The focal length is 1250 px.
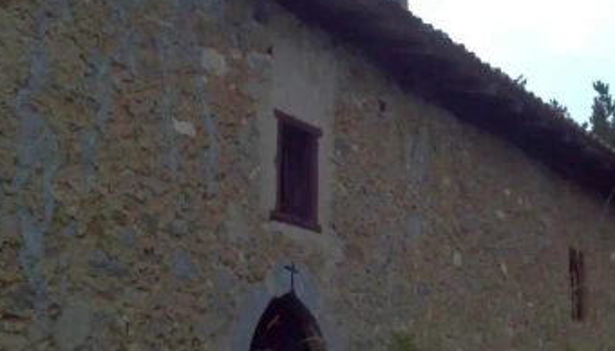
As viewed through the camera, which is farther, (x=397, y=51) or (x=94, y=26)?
(x=397, y=51)

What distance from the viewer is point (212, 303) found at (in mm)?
7840

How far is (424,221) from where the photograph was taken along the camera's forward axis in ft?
33.6

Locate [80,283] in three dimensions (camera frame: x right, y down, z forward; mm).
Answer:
(-1243, 590, 6936)

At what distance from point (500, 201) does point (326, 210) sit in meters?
2.85

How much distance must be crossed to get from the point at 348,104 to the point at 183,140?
80.6 inches

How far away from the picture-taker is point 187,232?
7.71 m

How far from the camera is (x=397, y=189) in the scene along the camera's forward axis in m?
9.95

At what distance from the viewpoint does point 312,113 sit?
29.7 feet

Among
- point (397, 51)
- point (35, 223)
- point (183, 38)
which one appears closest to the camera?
point (35, 223)

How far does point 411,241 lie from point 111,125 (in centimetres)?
348

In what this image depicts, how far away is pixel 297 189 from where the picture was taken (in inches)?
355

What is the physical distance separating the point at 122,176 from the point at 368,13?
2.69 metres

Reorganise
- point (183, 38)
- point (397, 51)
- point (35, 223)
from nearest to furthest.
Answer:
point (35, 223)
point (183, 38)
point (397, 51)

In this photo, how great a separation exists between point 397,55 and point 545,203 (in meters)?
3.04

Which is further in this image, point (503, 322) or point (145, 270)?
point (503, 322)

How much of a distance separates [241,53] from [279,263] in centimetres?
144

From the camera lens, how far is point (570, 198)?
12.8m

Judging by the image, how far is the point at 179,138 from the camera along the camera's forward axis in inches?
306

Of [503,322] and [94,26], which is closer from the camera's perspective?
[94,26]

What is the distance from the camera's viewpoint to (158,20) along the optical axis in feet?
25.4

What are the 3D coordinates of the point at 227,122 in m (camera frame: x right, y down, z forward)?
(-0.53, -0.35, 8.20)

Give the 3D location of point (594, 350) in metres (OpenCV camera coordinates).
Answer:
(2.06, 1.26, 8.94)
